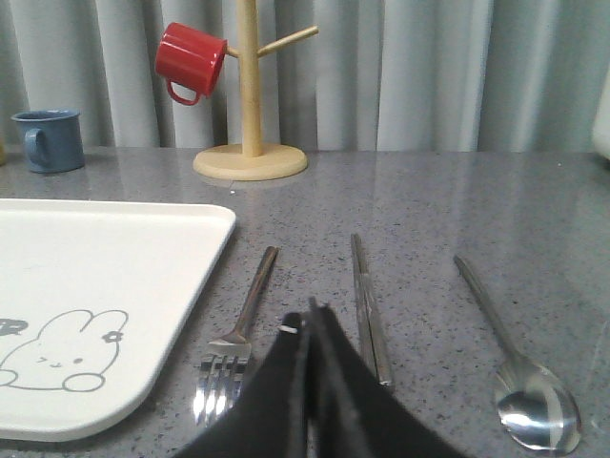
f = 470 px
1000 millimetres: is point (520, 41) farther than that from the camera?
No.
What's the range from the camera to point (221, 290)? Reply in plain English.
The distance from the camera to point (221, 290) comes out to 326 millimetres.
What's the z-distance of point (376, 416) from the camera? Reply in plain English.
The camera is separated from point (376, 416) by 70 millimetres.
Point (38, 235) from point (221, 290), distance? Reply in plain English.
Point (38, 235) and point (221, 290) are 193 millimetres apart.
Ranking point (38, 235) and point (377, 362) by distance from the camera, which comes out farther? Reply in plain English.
For point (38, 235) versus point (377, 362), the deeper object is point (38, 235).
